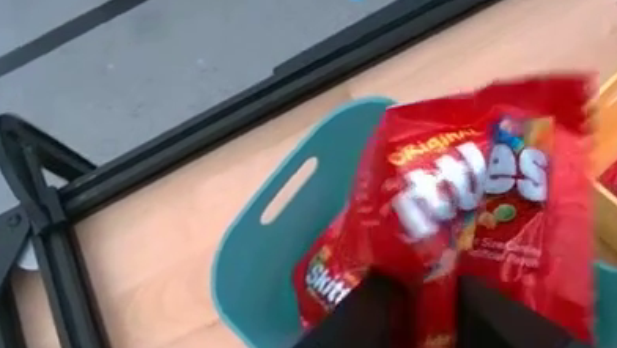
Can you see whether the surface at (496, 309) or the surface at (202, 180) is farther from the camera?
surface at (202, 180)
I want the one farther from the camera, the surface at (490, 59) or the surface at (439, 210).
surface at (490, 59)
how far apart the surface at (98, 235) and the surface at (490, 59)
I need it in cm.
30.6
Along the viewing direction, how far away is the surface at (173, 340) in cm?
34.0
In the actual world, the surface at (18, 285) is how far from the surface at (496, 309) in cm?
37.8
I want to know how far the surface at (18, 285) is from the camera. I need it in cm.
37.5
